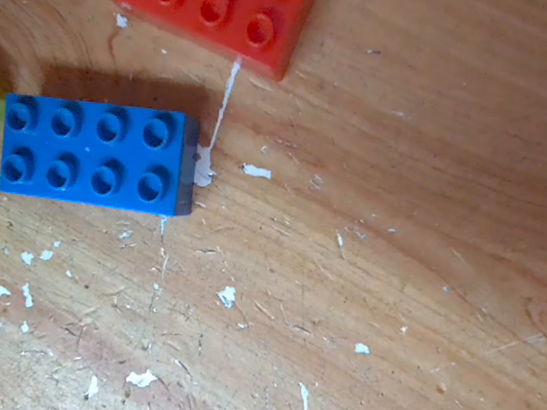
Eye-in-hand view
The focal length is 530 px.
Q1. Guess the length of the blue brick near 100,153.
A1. approx. 6.8 centimetres

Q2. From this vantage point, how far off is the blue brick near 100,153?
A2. approx. 18.1 centimetres

